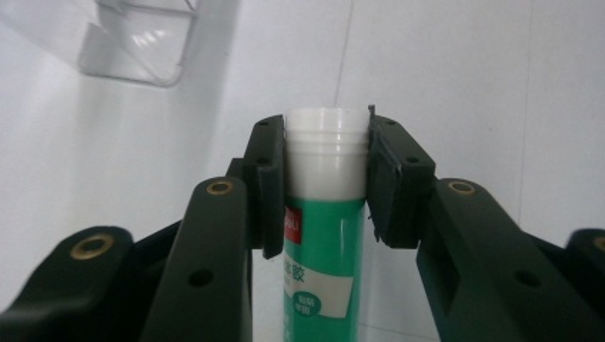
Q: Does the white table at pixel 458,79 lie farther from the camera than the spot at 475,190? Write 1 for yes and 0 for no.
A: 1
